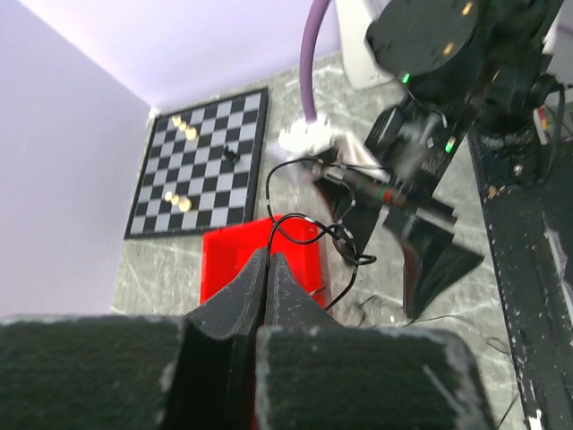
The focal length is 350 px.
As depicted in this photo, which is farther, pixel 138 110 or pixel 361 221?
pixel 138 110

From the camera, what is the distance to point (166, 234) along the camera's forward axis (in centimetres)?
70.1

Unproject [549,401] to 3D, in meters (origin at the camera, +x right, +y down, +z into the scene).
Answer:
(0.289, 0.202, 0.380)

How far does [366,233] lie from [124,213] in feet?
2.058

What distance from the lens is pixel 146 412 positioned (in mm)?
30

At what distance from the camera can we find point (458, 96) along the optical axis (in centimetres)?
23.0

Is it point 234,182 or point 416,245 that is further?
point 234,182

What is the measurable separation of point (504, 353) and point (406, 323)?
114mm

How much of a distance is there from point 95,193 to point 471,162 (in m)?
0.711

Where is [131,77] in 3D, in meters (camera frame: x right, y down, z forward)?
(-0.363, -0.329, 0.820)

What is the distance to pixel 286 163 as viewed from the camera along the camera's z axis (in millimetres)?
227

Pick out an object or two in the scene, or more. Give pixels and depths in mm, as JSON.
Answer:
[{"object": "red bin", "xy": [228, 260], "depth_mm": 608}]

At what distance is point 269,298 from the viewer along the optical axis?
9.3 cm

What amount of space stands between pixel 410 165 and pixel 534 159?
1.037ft

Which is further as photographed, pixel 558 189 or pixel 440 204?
pixel 558 189

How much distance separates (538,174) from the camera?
45.6 centimetres

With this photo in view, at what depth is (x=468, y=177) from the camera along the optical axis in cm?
50.1

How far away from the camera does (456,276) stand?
10.84 inches
